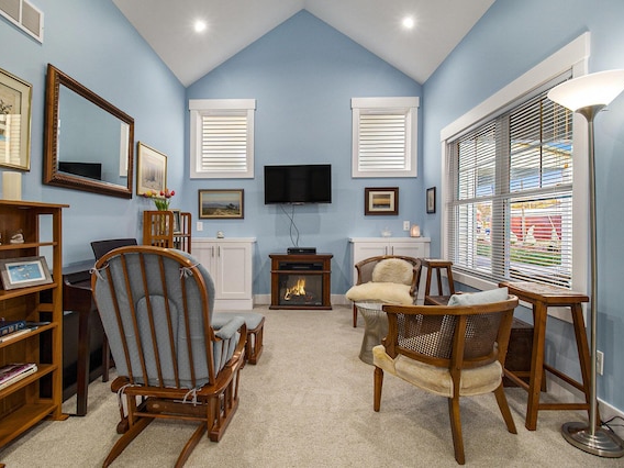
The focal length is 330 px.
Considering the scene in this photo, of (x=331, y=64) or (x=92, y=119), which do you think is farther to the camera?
(x=331, y=64)

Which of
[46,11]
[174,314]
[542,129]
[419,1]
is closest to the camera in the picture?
[174,314]

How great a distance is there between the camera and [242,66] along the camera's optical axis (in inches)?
196

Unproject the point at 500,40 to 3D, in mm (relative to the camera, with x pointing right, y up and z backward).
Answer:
(1678, 1735, -3049)

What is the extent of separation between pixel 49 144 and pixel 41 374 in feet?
4.93

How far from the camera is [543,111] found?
2.66m

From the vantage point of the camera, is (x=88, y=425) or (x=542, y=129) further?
(x=542, y=129)

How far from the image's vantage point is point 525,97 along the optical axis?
2754mm

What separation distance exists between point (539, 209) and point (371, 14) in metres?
3.16

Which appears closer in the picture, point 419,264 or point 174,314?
point 174,314

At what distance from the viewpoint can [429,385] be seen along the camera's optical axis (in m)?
1.74

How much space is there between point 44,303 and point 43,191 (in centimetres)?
81

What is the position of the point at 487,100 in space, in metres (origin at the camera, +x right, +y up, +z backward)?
(1.66, 1.27, -3.24)

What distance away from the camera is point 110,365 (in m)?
2.68

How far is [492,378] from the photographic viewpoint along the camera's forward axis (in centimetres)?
178

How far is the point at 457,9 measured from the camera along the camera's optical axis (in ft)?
11.4

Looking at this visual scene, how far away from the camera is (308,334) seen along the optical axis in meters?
3.58

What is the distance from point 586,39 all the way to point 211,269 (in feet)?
14.1

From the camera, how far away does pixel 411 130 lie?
505cm

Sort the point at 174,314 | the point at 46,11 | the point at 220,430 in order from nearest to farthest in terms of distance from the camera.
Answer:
the point at 174,314, the point at 220,430, the point at 46,11

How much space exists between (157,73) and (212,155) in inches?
54.9

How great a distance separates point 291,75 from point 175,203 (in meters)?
2.61

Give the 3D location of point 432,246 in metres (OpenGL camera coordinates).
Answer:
(1.65, -0.18, -4.67)
